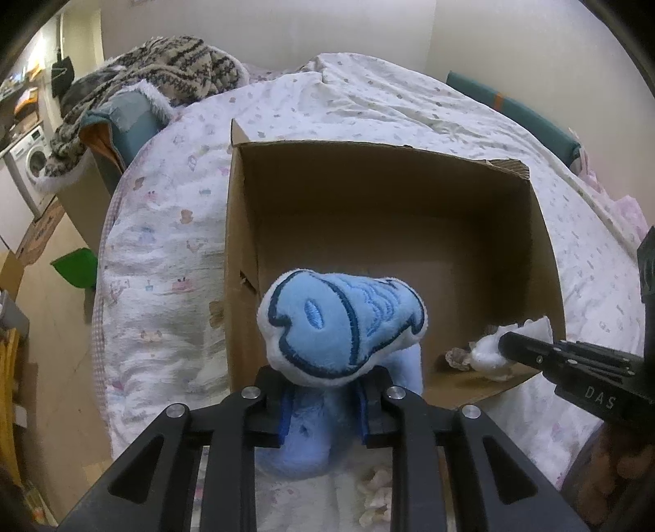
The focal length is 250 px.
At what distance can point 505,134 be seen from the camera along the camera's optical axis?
674 mm

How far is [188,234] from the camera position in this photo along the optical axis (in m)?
0.285

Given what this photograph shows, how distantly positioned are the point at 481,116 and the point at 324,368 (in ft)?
3.936

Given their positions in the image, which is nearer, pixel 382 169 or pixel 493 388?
pixel 493 388

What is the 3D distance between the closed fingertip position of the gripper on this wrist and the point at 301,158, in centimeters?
12.8

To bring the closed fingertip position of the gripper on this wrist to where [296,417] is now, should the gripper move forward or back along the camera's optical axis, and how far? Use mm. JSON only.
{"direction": "back", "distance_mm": 48}

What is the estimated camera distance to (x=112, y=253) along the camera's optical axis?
0.748 feet

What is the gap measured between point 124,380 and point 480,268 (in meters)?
0.420

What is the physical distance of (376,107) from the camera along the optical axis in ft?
2.232

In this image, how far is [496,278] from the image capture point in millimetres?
256

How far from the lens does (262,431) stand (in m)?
0.067

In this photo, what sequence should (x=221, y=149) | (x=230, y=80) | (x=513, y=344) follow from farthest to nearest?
1. (x=230, y=80)
2. (x=221, y=149)
3. (x=513, y=344)

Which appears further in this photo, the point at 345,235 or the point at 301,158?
the point at 345,235

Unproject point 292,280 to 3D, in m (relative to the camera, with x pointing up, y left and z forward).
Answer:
(-0.001, 0.011, 0.084)

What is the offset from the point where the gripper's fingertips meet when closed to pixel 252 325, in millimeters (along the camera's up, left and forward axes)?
(0, 53, 48)

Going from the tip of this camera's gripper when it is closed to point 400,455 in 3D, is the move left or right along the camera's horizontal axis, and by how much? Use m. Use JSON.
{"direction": "right", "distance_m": 0.021}

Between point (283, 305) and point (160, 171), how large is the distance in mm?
372

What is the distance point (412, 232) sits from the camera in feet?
0.864

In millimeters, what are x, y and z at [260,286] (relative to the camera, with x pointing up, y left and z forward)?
(-7, 59, 229)

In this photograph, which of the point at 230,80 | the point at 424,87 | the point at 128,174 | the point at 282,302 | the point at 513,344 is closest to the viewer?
the point at 282,302

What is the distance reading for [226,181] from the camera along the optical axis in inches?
14.86

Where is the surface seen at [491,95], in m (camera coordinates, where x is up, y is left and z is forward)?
(0.930, -0.846, 0.810)

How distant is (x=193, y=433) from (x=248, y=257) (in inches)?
5.47

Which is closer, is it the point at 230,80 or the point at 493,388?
the point at 493,388

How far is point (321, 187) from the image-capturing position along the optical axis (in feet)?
0.678

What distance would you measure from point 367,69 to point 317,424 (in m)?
1.394

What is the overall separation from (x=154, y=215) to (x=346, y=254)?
10.11 inches
